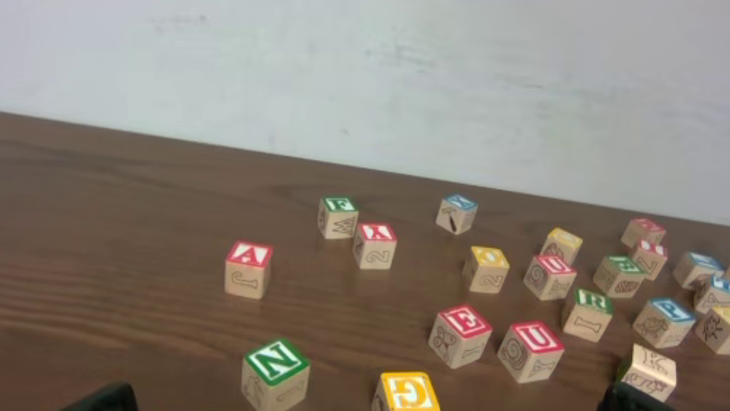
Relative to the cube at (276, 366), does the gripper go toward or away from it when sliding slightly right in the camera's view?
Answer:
Away from
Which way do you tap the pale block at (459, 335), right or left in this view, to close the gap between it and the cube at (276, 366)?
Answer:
Left
